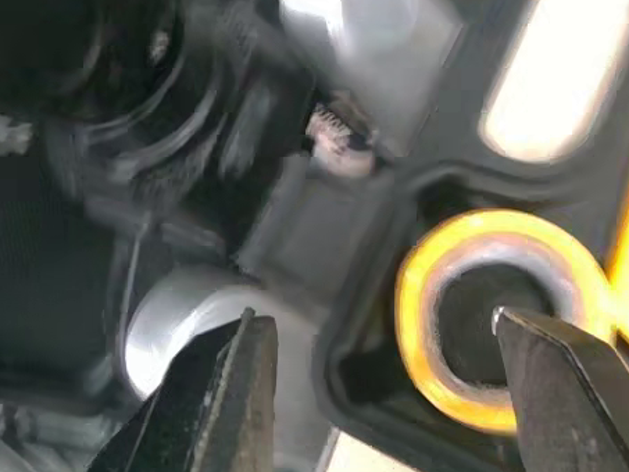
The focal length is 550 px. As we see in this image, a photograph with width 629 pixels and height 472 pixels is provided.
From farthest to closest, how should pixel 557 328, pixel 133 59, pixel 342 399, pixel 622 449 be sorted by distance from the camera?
pixel 133 59, pixel 342 399, pixel 557 328, pixel 622 449

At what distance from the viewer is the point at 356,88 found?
1.155ft

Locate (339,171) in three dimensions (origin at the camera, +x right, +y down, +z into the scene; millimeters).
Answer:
(6, -16, 137)

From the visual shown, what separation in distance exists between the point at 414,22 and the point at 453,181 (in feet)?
0.81

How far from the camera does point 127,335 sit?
30.3cm

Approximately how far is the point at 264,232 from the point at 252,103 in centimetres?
15.3

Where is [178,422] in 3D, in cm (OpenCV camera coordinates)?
(-1.6, 2.2, 6.5)

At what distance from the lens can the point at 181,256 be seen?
0.29m

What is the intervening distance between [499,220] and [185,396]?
0.08 m

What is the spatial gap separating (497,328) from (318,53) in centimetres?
25.8

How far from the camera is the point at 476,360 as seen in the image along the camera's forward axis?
0.13 m

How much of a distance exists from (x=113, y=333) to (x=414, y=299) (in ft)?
0.81

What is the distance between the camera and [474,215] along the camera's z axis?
12.6cm

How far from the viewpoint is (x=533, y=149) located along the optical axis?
134 millimetres

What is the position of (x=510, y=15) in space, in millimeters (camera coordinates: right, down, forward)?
(51, -58, 142)

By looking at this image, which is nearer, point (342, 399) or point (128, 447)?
point (128, 447)

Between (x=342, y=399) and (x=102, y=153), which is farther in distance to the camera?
(x=102, y=153)

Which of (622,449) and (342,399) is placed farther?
(342,399)

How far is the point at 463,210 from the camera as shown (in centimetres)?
13.4

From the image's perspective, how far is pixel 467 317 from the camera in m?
0.13

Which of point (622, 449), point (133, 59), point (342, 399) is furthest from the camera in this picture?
point (133, 59)

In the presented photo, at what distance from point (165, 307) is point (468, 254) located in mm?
196

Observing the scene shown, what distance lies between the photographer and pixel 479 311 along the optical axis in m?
0.13
